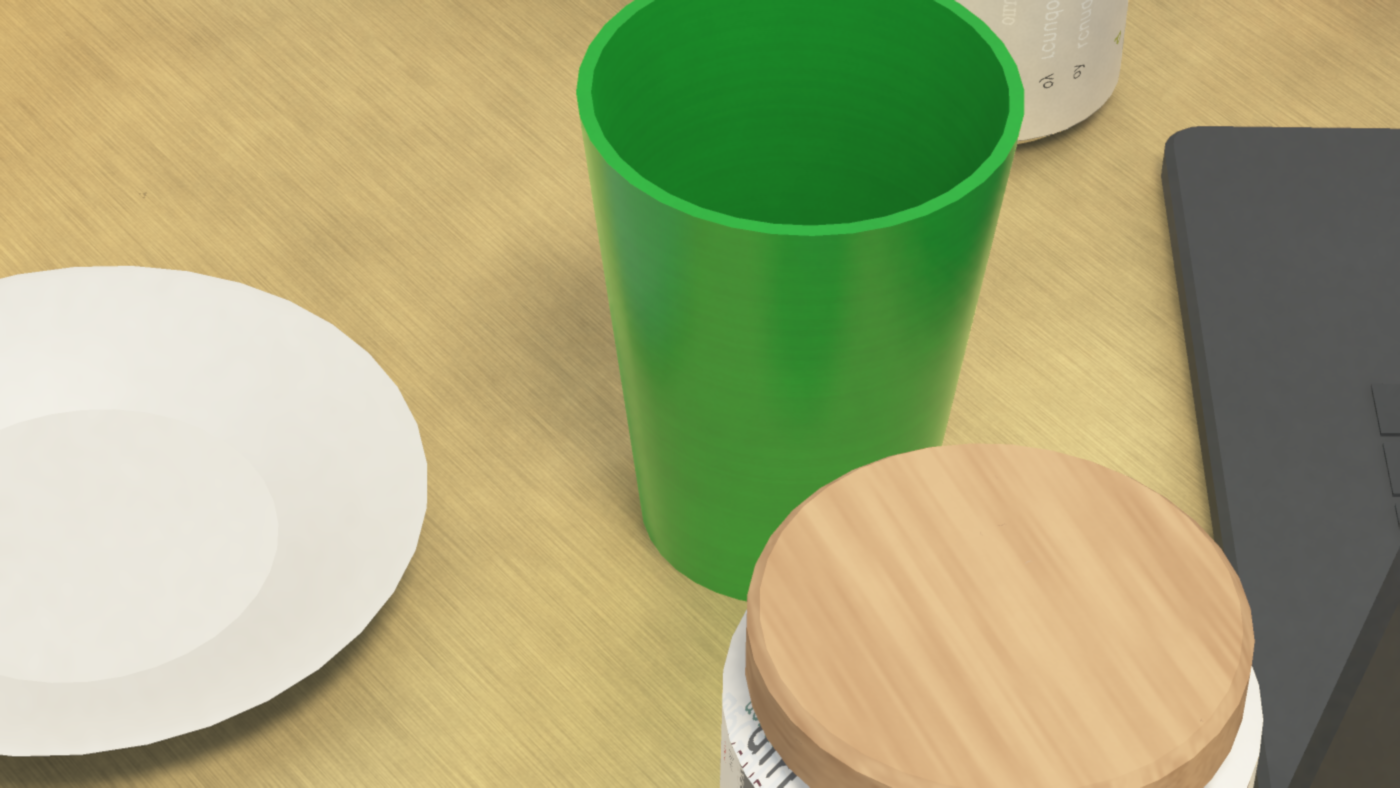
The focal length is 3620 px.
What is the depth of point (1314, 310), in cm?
82.5
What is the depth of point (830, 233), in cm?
68.3
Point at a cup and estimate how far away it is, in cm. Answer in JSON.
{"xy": [784, 310], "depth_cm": 69.9}
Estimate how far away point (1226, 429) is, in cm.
79.5
